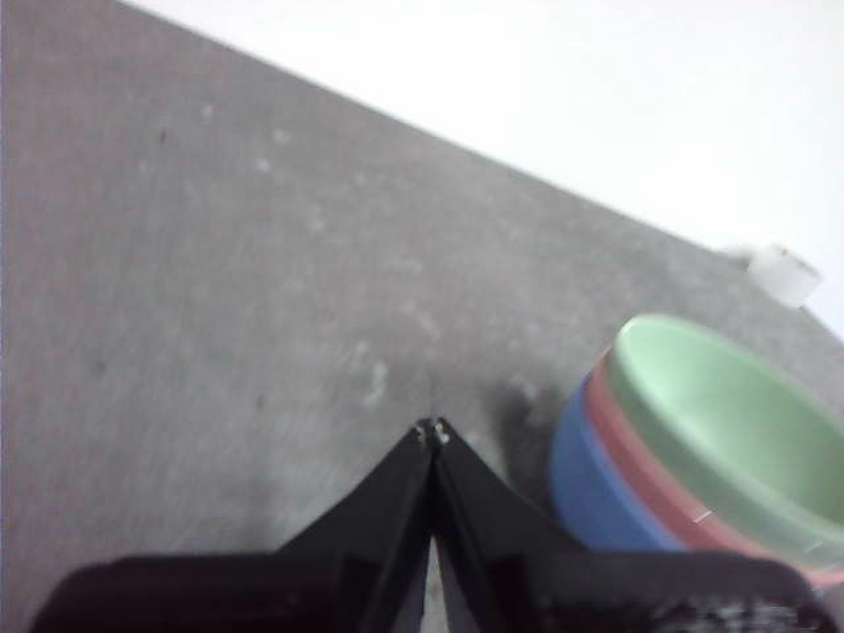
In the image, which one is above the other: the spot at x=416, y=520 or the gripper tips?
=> the gripper tips
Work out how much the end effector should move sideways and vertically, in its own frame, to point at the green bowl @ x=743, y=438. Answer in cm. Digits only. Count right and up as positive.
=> 18.7, -12.3
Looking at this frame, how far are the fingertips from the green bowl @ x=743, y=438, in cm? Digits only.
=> 30.0
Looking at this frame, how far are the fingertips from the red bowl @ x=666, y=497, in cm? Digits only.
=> 16.2
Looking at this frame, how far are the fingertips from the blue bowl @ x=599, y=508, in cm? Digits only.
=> 17.6
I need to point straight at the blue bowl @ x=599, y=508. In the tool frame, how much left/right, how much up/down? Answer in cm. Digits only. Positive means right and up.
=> 7.7, -10.9
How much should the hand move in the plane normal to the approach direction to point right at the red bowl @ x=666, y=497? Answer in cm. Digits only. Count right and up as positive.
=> 9.8, -8.7
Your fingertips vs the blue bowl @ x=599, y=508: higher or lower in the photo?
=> higher
